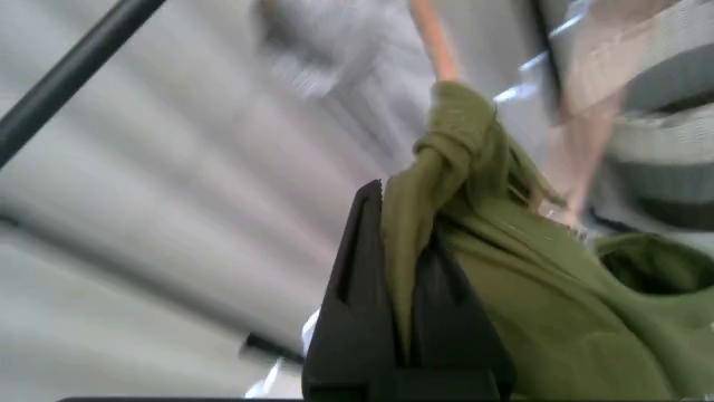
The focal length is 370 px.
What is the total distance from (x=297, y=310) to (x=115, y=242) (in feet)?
2.23

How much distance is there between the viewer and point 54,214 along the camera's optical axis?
874mm

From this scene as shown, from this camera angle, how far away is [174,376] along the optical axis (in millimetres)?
1202

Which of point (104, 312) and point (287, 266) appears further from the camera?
point (287, 266)

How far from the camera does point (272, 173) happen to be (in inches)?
44.80

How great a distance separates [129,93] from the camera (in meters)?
0.87

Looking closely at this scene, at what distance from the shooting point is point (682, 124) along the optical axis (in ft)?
2.17

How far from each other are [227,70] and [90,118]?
34.2 cm

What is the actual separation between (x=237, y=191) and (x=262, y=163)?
0.11 m

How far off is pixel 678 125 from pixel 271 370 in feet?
4.75

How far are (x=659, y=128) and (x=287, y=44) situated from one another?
70.6 centimetres

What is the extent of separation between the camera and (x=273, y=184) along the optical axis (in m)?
1.15

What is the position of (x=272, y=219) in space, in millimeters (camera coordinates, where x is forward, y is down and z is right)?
(1195, 56, -268)

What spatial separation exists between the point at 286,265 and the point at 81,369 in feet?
2.13

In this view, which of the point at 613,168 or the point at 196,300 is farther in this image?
the point at 196,300

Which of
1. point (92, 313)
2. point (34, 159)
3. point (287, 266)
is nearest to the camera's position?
point (34, 159)

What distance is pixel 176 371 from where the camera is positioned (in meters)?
1.20

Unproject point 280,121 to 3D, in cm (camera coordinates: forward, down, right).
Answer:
(109.1, -24.4, -22.2)

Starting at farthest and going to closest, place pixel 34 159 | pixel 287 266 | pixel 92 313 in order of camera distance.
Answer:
pixel 287 266
pixel 92 313
pixel 34 159

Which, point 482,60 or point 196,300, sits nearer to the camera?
point 196,300

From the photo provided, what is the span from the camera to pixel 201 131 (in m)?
0.98

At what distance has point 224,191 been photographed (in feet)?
3.53

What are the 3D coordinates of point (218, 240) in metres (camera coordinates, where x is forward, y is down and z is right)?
(1.121, 0.118, -0.422)
